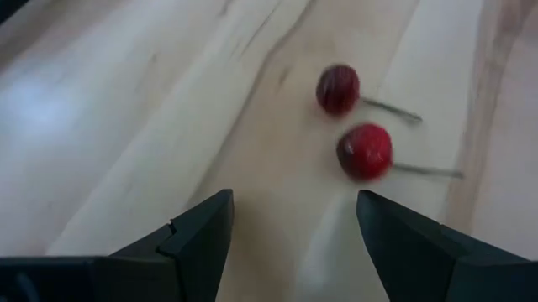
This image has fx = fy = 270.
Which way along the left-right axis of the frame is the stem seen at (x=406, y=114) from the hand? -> Right
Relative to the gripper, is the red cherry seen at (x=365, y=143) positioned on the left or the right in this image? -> Right
